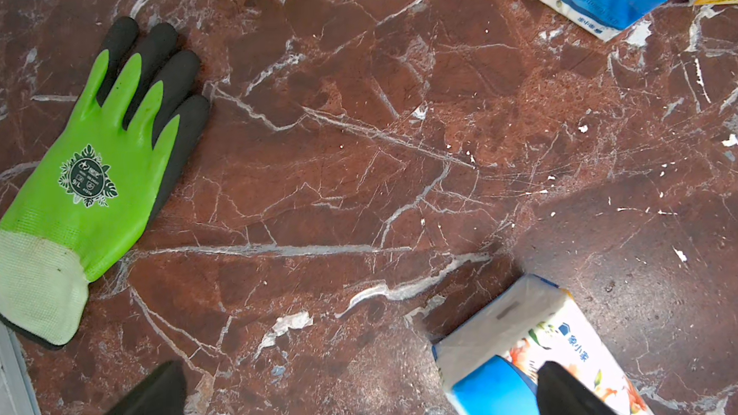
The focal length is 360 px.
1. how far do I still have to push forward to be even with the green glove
7.0 in
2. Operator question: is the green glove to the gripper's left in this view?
yes
